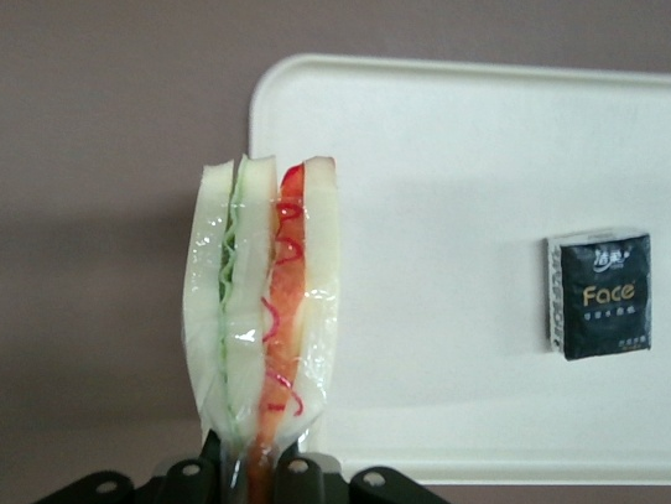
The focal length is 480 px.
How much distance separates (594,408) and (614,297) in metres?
0.09

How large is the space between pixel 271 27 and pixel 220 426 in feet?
0.76

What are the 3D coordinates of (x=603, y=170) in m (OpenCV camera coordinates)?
(0.168, -0.051, 0.305)

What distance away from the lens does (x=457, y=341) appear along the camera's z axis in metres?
0.32

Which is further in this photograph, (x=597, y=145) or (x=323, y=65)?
(x=597, y=145)

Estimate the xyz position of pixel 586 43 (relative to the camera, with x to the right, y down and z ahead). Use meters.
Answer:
(0.151, -0.125, 0.290)

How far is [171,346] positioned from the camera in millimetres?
304

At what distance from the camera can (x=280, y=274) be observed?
0.423 feet

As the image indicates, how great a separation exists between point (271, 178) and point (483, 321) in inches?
8.58

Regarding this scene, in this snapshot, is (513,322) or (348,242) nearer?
(348,242)

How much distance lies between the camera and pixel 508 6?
282 mm

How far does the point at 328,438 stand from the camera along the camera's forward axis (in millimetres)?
321

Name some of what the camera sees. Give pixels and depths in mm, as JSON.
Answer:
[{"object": "tray", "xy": [478, 151], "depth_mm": 295}, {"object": "sandwich", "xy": [261, 313], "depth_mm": 125}]

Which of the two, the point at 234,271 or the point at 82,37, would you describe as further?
the point at 82,37

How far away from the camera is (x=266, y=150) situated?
0.927 ft

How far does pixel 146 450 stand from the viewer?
0.32 metres

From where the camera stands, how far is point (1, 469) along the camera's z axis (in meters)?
0.31

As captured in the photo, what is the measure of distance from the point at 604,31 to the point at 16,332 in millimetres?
405
